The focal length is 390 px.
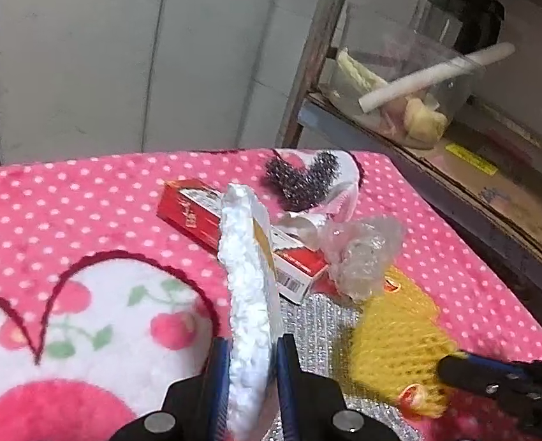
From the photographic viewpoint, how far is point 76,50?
71.1 cm

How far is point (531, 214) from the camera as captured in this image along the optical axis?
1.538 feet

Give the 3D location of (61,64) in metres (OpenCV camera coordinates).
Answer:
(-0.439, -0.340, 0.705)

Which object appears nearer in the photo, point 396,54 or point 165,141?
point 396,54

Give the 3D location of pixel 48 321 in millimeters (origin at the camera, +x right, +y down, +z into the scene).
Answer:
(-136, 60, 207)

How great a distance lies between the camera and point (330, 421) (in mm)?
76

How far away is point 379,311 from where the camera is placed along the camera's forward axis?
235 millimetres

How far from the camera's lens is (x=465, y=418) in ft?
0.748

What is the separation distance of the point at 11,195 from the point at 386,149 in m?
0.455

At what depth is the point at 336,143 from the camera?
0.580m

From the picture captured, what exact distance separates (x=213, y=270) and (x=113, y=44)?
0.722m

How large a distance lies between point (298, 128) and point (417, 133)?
198mm

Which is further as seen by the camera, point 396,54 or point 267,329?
point 396,54

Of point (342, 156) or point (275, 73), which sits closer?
point (342, 156)

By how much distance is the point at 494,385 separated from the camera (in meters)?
0.176

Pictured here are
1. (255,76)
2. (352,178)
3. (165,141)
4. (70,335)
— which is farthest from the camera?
(255,76)

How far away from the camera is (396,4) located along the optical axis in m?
0.804

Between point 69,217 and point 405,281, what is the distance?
277 mm

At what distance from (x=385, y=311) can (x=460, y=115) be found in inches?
28.80

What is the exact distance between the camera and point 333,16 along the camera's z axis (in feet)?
1.701

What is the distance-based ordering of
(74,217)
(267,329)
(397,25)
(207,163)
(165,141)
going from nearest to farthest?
(267,329) → (74,217) → (207,163) → (397,25) → (165,141)

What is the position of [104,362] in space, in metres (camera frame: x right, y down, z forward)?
(-0.095, 0.080, 0.199)

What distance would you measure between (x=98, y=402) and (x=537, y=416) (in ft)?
0.724
